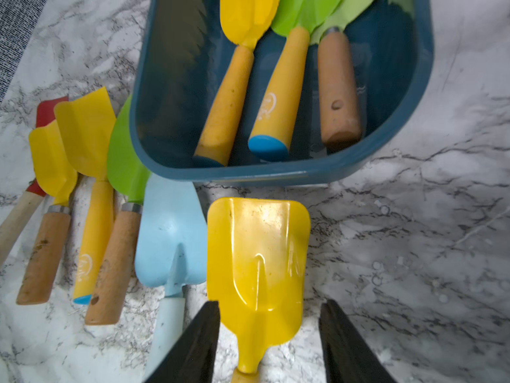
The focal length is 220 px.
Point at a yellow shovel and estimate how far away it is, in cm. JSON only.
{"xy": [258, 232], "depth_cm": 13.8}
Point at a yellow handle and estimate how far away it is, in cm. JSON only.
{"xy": [217, 139], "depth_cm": 16.0}
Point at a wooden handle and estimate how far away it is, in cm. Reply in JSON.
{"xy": [341, 128], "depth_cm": 12.4}
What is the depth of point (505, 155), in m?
0.13
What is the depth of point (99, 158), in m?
0.24
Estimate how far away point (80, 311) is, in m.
0.21
